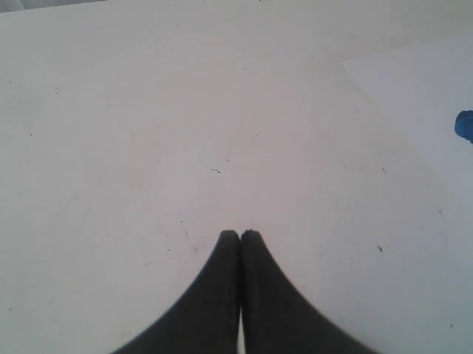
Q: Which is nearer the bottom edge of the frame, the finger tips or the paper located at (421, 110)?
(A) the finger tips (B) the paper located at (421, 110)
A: (A) the finger tips
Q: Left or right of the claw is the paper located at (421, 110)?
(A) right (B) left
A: (A) right
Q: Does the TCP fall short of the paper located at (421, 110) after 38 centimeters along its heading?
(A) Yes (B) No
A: (B) No
